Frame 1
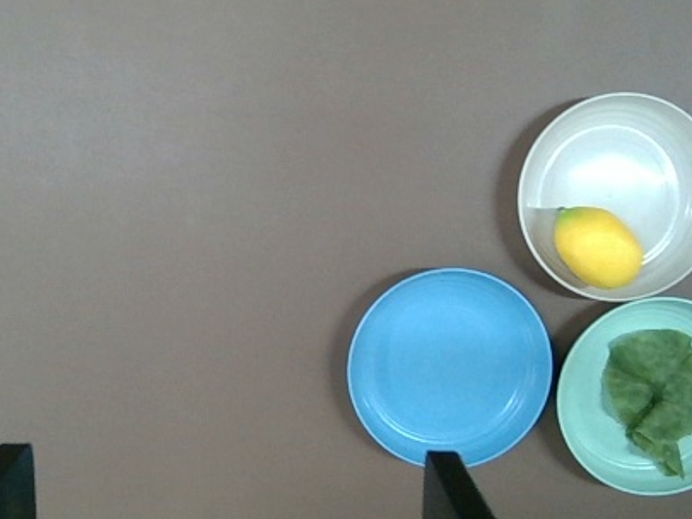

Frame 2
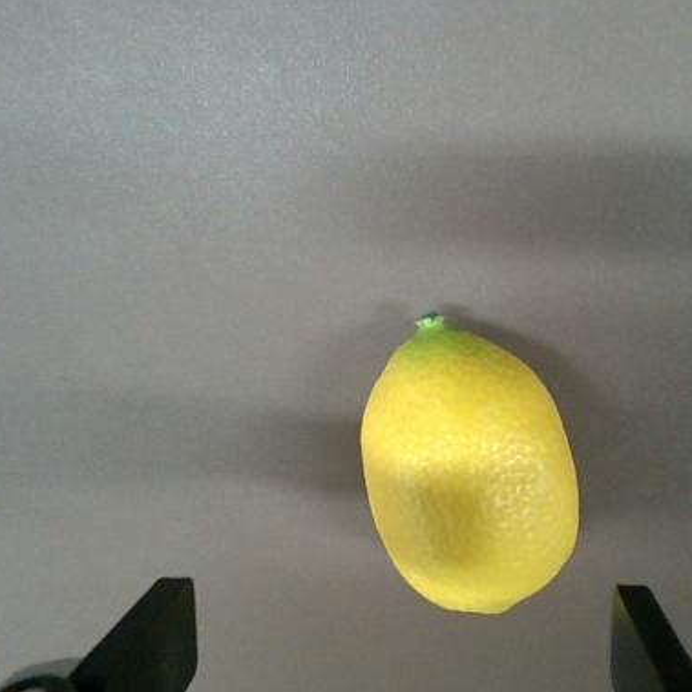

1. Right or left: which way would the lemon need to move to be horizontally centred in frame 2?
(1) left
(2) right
(1) left
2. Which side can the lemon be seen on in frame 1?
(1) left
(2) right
(2) right
